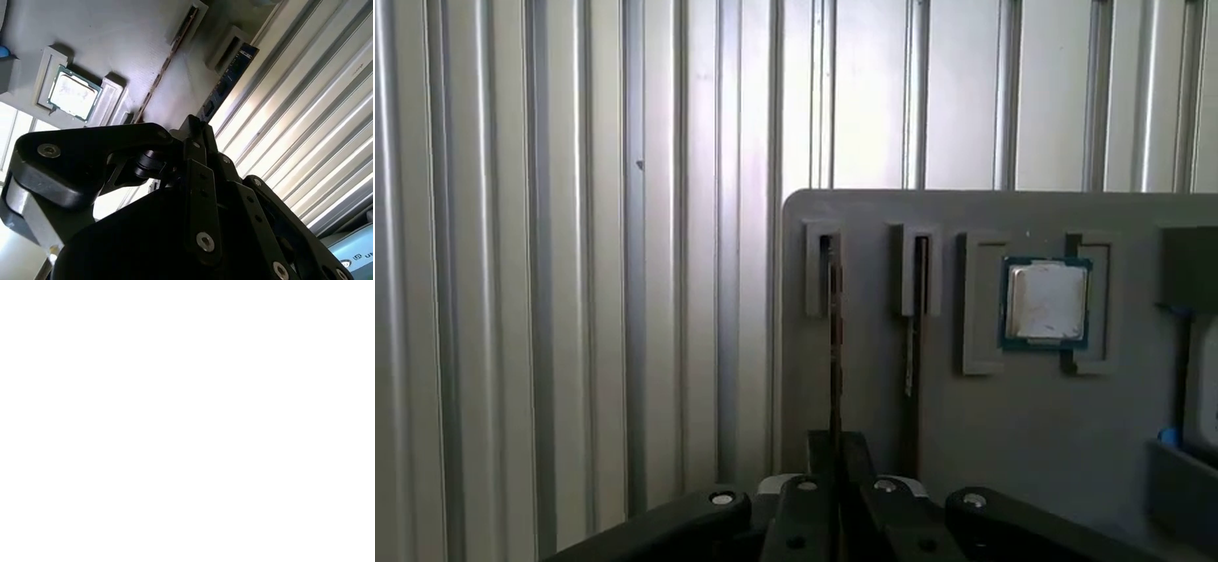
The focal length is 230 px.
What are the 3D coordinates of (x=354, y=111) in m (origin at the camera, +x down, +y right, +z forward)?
(-0.027, 0.162, 0.219)

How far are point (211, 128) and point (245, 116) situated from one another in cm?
8.4

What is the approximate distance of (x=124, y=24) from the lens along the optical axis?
0.177 metres

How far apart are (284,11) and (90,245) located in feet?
0.669

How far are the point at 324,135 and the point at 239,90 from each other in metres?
0.103

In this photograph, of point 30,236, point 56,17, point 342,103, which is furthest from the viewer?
point 342,103

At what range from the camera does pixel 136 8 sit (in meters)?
0.172

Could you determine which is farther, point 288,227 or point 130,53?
point 130,53

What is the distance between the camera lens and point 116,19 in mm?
176

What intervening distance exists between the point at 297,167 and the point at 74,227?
0.241 metres

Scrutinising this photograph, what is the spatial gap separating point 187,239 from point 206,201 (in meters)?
0.019

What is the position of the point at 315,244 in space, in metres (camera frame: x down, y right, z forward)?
(0.040, 0.049, 0.087)

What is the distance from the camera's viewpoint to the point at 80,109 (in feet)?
0.649

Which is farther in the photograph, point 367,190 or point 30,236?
point 367,190

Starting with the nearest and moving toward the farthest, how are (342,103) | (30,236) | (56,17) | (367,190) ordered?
(30,236) < (56,17) < (342,103) < (367,190)

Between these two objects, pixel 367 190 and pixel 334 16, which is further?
pixel 367 190

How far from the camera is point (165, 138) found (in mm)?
111

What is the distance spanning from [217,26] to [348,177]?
22.0 cm

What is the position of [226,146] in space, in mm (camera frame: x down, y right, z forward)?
(7, 42, 238)

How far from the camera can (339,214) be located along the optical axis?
0.285m

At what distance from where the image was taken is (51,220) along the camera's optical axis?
6.4cm

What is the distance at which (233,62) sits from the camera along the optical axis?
0.471 ft

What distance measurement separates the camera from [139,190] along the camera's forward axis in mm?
268
